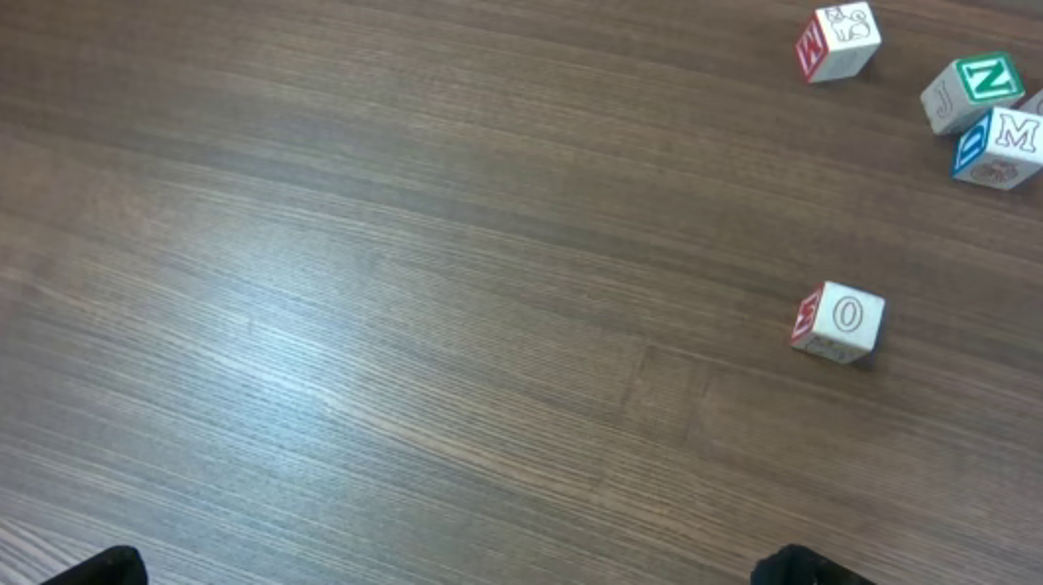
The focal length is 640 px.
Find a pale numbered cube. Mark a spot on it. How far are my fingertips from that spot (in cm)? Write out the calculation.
Where the fingertips would meet: pixel (456, 580), depth: about 9.5 cm
Pale numbered cube: pixel (1004, 144), depth: about 35.3 cm
Forward = object depth - fingertip depth = 35.3 - 9.5 = 25.8 cm
Right of the fingertips: about 30.4 cm
Down from the fingertips: about -15.2 cm
Straight-line distance = sqrt(forward^2 + right^2 + down^2) = sqrt(25.8^2 + 30.4^2 + (-15.2)^2) = 42.7 cm
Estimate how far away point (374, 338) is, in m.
0.375
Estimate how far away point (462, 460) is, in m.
0.352
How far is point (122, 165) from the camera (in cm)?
41.9
